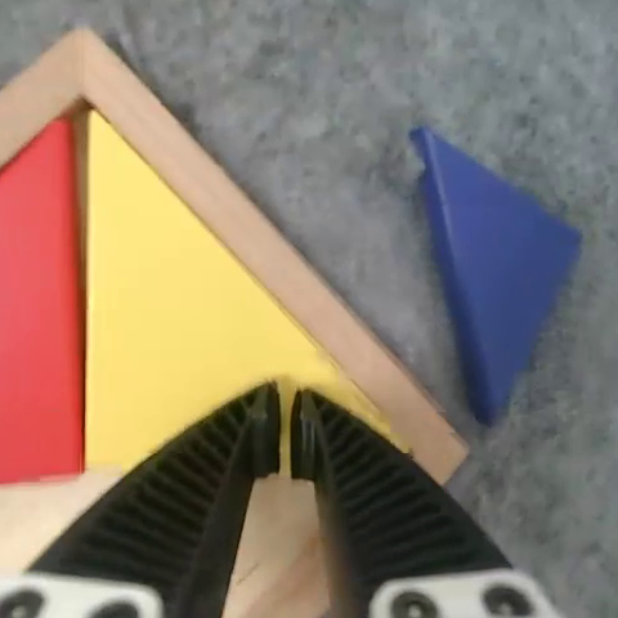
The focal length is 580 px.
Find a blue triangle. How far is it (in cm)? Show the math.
Location: (496, 271)
Edge pixels: (440, 280), (579, 246)
Size in the image = √((579 − 440)² + (280 − 246)²) = 143 px
Physical size ≈ 3.3 cm
Depth = focal length × physical size / size in the image = 580 × 3.3 / 143 = 13.4 cm
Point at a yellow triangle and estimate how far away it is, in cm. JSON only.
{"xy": [186, 309], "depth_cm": 12.1}
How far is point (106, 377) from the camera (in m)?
0.12
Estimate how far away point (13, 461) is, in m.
0.11
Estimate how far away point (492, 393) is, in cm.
13.4
